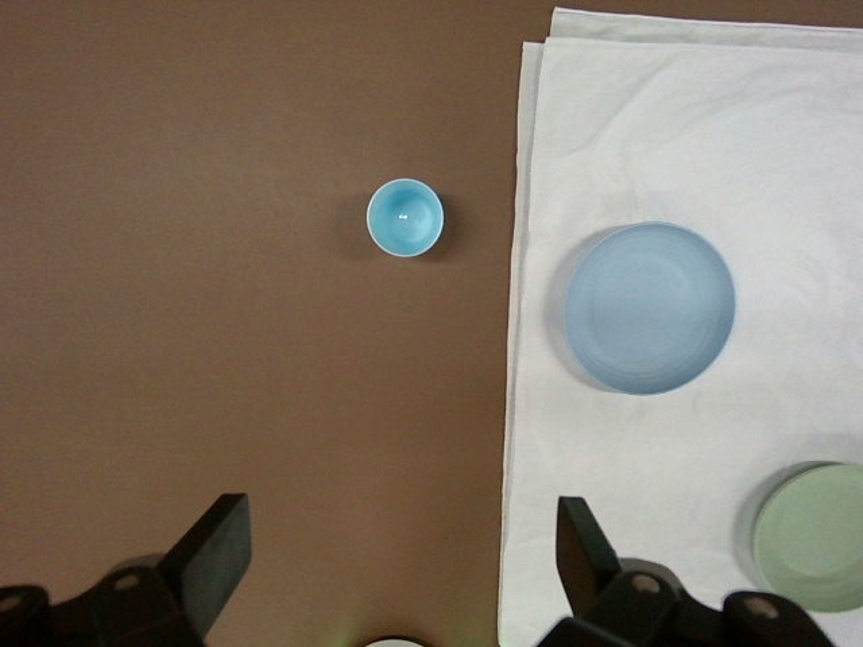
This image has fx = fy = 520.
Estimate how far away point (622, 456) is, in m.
0.643
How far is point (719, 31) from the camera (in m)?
0.565
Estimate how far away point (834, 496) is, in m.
0.646
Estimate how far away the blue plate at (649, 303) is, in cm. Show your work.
True size ≈ 19.7 cm
Opposite edges: (564, 308), (734, 308)
Size in the image = 734 - 564 = 170 px
Depth = focal length × true size / size in the image = 520 × 19.7 / 170 = 60.3 cm
